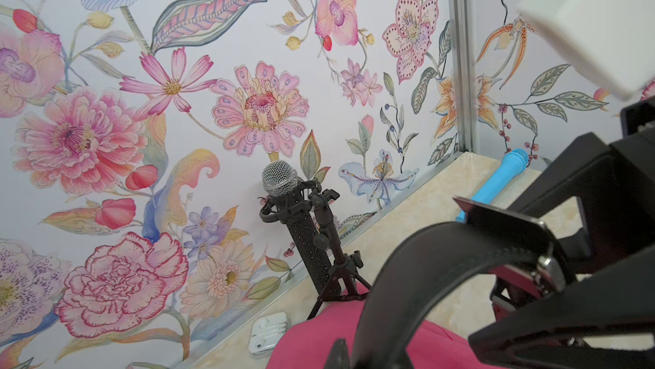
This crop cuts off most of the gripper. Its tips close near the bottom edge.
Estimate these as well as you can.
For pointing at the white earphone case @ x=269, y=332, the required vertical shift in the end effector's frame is down.
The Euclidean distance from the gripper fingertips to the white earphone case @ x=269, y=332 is 43 centimeters.
